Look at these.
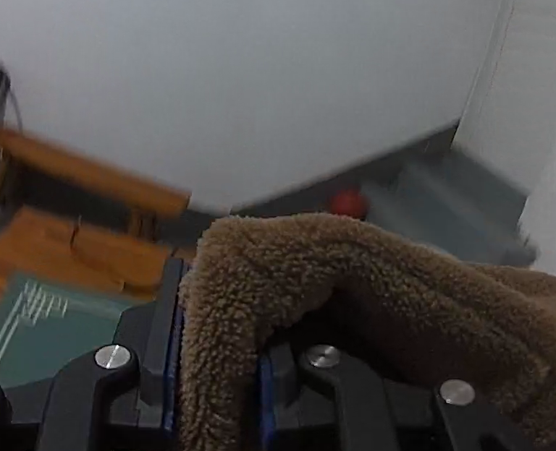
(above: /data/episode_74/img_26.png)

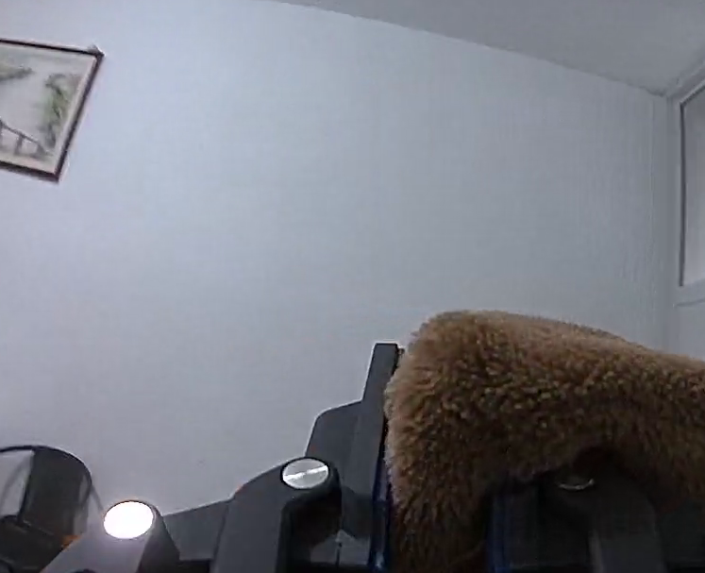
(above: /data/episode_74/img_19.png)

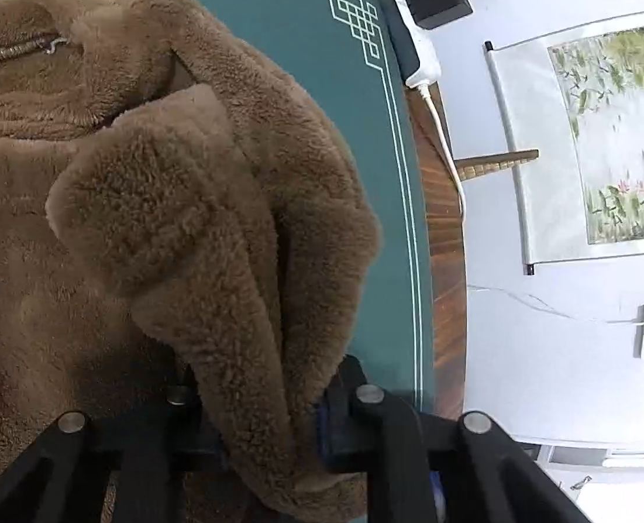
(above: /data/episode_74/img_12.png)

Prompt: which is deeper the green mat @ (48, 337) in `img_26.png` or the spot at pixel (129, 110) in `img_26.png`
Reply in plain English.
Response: Probably the spot at pixel (129, 110) in `img_26.png`.

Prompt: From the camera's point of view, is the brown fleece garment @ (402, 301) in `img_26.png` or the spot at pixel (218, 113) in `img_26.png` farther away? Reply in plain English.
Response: The farther one is the spot at pixel (218, 113) in `img_26.png`.

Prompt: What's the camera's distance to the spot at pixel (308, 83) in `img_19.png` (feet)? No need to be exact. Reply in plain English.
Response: Depth: 8 feet.

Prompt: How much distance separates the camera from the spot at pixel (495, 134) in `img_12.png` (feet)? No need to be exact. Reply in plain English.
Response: It's about 3 feet away.

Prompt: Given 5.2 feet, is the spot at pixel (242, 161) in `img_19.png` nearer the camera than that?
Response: No

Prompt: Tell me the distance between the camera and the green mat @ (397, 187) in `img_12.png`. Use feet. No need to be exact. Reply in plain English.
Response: I'd say 1 foot.

